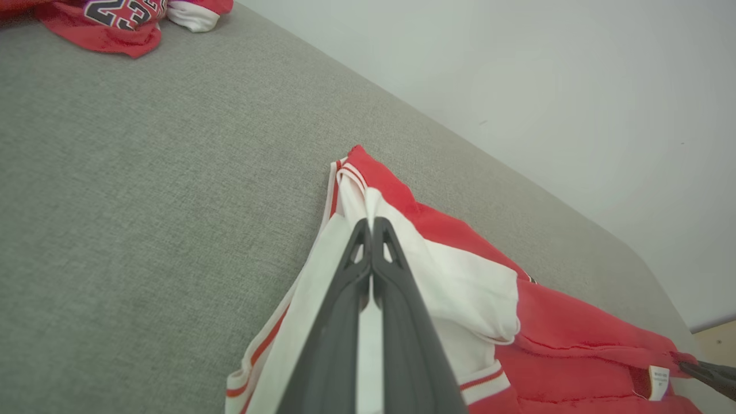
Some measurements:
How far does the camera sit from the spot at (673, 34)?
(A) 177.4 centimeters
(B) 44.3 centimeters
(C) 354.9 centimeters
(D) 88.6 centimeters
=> B
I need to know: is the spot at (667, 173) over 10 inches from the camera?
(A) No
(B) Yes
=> B
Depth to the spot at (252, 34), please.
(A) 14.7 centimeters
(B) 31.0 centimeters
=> B
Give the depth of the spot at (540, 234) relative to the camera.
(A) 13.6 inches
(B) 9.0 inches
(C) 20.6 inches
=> A
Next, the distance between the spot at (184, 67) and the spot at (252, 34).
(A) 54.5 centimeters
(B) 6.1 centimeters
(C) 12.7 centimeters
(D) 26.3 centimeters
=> C
